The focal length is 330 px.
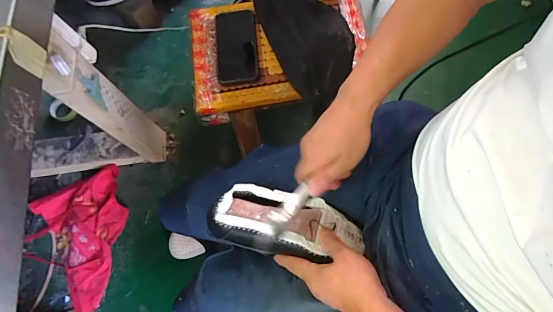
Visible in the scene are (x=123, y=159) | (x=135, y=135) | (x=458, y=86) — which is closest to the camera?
(x=458, y=86)

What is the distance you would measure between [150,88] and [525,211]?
1.226 m

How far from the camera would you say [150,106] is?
1.221m

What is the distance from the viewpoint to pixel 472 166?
0.272 meters

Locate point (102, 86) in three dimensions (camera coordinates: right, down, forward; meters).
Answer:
(-0.386, -0.154, 0.809)

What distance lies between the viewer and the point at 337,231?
0.446 m

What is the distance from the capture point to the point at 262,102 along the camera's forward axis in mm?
644

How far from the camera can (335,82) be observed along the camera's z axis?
589 millimetres

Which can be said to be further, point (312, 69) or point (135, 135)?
point (135, 135)

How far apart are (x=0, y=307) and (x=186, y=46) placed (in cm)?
111.8

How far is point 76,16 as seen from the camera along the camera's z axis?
4.467 feet

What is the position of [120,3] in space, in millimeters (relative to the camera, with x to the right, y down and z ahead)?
(-545, -541, 1282)

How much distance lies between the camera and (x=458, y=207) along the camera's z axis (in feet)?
0.918

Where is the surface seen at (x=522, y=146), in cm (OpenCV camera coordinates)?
(20.0, -0.8, 24.8)

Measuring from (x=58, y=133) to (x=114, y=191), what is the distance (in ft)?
0.978

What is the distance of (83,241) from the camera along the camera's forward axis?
1040mm

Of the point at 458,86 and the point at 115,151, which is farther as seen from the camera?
the point at 115,151

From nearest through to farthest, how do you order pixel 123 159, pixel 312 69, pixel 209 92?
pixel 312 69, pixel 209 92, pixel 123 159

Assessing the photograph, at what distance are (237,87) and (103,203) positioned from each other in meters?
0.676

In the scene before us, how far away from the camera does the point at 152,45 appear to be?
1317mm

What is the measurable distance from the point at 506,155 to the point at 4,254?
0.485m

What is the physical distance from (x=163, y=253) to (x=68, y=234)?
0.285m

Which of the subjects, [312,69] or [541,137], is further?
[312,69]
